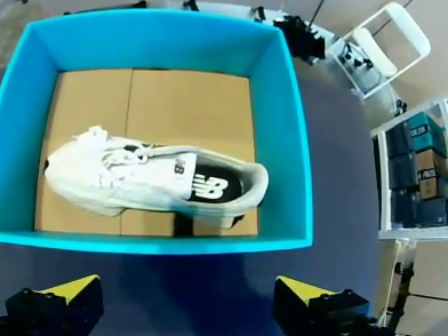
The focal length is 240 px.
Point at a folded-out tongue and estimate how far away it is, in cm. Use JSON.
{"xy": [170, 172], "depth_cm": 25.8}
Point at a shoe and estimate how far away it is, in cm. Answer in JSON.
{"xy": [105, 174], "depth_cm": 26.4}
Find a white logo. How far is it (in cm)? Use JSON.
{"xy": [212, 186], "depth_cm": 32.0}
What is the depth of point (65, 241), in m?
0.201
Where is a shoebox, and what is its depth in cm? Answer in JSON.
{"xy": [166, 48], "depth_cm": 32.8}
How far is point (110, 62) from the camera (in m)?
0.352
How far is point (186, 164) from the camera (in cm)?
25.9
